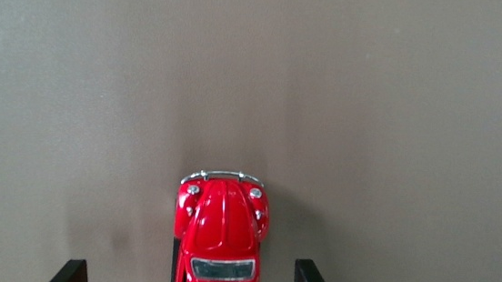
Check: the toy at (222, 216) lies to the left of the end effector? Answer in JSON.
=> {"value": false}
